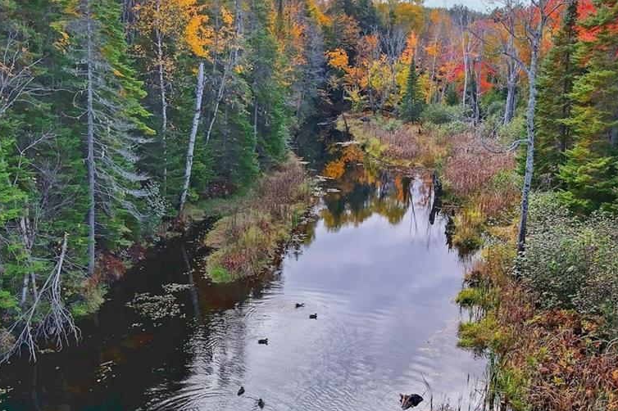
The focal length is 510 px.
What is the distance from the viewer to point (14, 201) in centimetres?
1493

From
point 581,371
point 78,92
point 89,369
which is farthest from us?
point 78,92

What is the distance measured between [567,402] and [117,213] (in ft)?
57.0

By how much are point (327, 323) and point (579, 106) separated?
507 inches

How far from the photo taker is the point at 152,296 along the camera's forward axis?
19.7 meters

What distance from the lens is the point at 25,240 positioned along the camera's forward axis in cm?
1562

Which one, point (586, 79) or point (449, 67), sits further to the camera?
point (449, 67)

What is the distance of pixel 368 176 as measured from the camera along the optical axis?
43163mm

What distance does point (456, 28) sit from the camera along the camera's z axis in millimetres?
73122

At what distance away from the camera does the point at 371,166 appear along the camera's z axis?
1834 inches

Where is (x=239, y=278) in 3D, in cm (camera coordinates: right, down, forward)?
(-304, 321, 2181)

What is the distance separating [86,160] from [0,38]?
17.5 feet

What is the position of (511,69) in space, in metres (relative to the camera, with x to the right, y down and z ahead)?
(17.10, -11.58, 45.06)

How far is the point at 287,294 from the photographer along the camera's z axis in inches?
806

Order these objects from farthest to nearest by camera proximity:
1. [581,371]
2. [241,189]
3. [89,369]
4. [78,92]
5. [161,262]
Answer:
[241,189], [161,262], [78,92], [89,369], [581,371]

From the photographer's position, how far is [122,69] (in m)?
21.1

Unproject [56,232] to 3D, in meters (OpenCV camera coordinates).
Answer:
(-9.23, 1.00, 17.79)

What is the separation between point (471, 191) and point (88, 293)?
72.8ft

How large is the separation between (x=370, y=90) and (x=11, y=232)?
194ft

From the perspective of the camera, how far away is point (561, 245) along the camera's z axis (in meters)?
15.7

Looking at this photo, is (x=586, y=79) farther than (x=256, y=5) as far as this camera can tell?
No

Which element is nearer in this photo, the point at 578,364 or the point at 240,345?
the point at 578,364

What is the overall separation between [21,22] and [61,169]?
5690 mm
